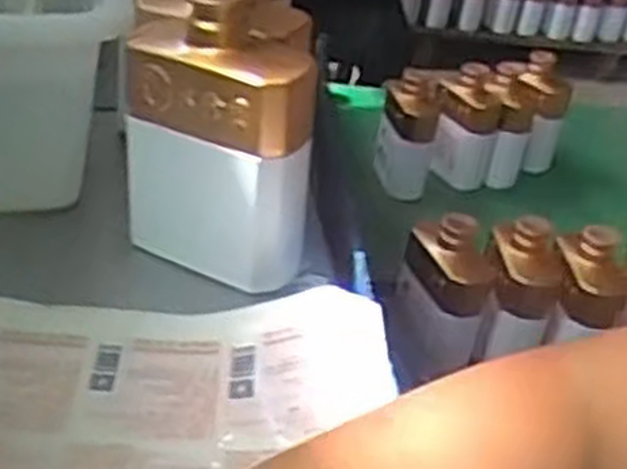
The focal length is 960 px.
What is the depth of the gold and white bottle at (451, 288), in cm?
101.5
